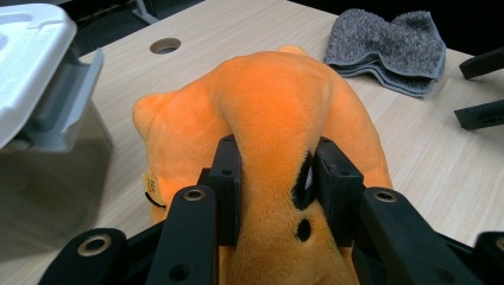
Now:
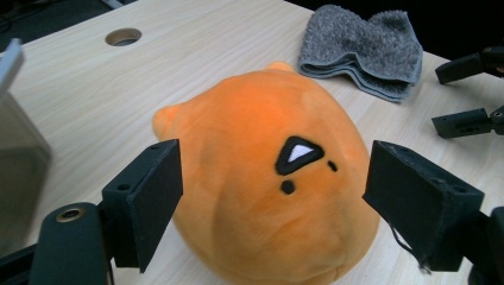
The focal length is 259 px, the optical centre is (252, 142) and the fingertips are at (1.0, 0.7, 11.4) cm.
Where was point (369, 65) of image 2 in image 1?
[391, 64]
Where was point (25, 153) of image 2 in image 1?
[94, 144]
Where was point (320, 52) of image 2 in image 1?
[344, 53]
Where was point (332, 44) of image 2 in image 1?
[356, 45]
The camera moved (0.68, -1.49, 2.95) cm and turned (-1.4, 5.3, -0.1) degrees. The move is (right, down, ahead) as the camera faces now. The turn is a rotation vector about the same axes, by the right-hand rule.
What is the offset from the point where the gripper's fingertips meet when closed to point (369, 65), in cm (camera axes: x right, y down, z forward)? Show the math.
In image 1: (391, 64)
Lens distortion: small
With the camera's turn undone = (391, 64) rotated by (1.4, -5.3, 0.1) degrees = (363, 61)
Disparity in x = 363 − 369 = -6 px, too small to triangulate
Depth by eye ≈ 29.9 cm
Right of the camera = (x − centre x) × depth ÷ focal length = (369 − 252) × 29.9 ÷ 259 = 13.5 cm
Down from the camera = (y − centre y) × depth ÷ focal length = (65 − 142) × 29.9 ÷ 259 = -8.9 cm
Offset = (right, down, depth) − fingertips = (13.5, -8.9, 29.9) − (1.0, 0.7, 11.4) = (12.5, -9.6, 18.5) cm
Between the fingers? no
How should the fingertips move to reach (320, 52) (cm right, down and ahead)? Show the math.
In image 1: (344, 53)
Lens distortion: small
With the camera's turn undone = (344, 53) rotated by (1.4, -5.3, 0.1) degrees = (319, 49)
Disparity in y = 49 − 52 = -3 px, too small to triangulate
Depth by eye ≈ 31.3 cm
Right of the camera = (x − centre x) × depth ÷ focal length = (320 − 252) × 31.3 ÷ 259 = 8.2 cm
Down from the camera = (y − centre y) × depth ÷ focal length = (52 − 142) × 31.3 ÷ 259 = -10.9 cm
Offset = (right, down, depth) − fingertips = (8.2, -10.9, 31.3) − (1.0, 0.7, 11.4) = (7.2, -11.6, 19.9) cm
Between the fingers? no
